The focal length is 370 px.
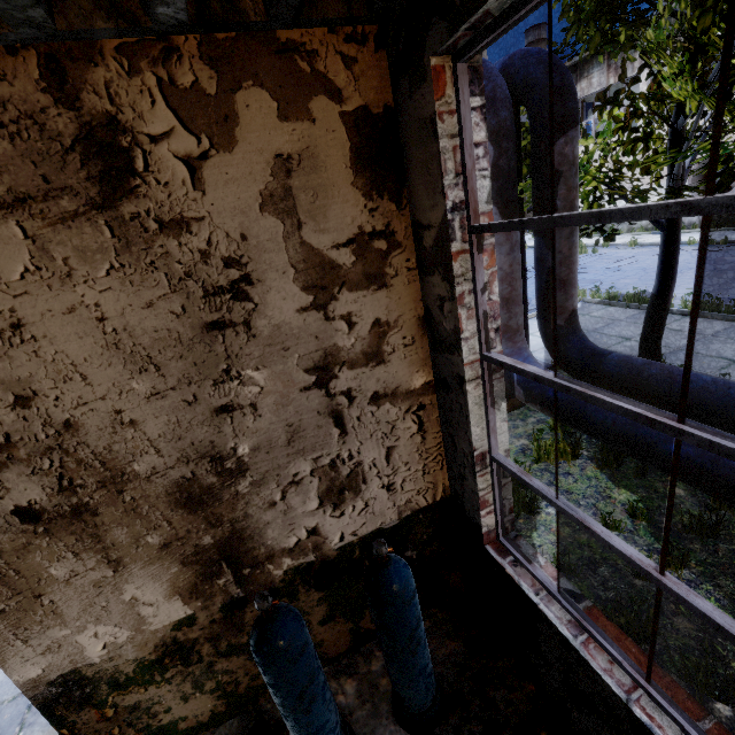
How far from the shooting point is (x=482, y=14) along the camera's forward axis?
1.46 meters

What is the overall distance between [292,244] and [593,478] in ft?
15.8

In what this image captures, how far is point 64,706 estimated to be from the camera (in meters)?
2.47

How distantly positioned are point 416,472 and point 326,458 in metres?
0.80

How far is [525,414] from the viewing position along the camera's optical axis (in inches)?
255

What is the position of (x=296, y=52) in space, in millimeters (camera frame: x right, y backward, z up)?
(-371, -1932, 1657)

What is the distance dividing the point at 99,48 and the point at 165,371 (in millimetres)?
1538

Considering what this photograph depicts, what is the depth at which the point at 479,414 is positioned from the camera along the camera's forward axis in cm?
250

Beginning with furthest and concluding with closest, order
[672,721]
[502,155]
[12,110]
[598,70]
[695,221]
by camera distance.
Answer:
1. [598,70]
2. [695,221]
3. [502,155]
4. [672,721]
5. [12,110]

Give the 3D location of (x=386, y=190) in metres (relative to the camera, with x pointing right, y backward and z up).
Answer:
(0.12, -2.29, 1.11)

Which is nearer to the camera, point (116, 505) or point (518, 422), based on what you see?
point (116, 505)

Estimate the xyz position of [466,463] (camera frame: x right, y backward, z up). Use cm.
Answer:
(74, -273, -71)

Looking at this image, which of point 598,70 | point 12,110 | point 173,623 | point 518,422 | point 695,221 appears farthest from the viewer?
point 598,70

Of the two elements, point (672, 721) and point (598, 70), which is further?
point (598, 70)

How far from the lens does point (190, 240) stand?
1993 mm

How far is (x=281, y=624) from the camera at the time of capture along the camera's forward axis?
214cm

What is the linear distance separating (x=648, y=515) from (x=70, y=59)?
581 centimetres

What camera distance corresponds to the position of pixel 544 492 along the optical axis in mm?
2188

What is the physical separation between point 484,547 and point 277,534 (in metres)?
1.61

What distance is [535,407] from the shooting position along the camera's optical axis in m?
4.98

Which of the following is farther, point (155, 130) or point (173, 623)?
point (173, 623)

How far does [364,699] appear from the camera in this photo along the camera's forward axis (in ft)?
9.75

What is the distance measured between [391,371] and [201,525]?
166 centimetres
